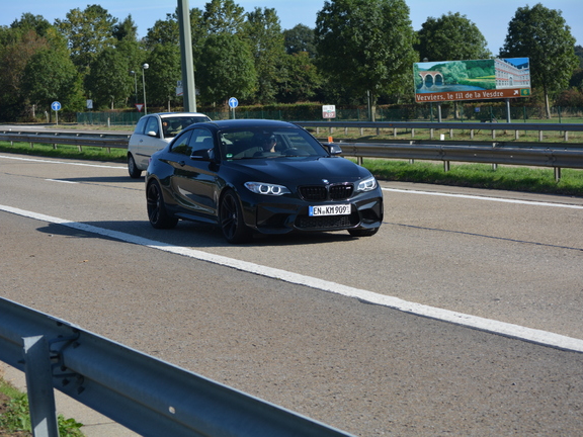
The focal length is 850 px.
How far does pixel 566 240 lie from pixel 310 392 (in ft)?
19.8

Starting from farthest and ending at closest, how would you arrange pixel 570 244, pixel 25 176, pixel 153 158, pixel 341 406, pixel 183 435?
pixel 25 176
pixel 153 158
pixel 570 244
pixel 341 406
pixel 183 435

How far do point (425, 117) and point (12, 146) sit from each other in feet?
120

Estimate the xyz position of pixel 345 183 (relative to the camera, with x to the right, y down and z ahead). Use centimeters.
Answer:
(62, -40, 967)

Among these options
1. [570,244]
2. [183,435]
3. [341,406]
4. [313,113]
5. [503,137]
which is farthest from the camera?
[313,113]

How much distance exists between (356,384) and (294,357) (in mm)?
694

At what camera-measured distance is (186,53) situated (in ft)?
76.4

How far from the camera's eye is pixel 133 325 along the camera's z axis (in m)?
6.30

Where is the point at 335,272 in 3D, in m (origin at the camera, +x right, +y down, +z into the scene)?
(0.42, 0.52, 8.15)

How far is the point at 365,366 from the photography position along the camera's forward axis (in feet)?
16.6

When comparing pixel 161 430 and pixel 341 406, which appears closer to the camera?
pixel 161 430

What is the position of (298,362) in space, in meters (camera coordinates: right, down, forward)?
(0.04, 0.89, 5.20)

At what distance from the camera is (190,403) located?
267cm

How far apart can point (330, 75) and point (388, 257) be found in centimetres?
6378

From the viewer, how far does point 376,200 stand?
9976 mm

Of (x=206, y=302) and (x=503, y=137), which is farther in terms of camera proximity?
(x=503, y=137)

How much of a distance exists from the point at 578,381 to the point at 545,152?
1196 centimetres

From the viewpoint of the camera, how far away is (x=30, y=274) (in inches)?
336

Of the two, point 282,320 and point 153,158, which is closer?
point 282,320

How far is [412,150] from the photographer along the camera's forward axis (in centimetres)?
1987

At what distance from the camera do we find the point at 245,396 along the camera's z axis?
8.12 feet

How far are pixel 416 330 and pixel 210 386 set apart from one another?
137 inches

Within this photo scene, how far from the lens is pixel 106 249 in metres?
10.1
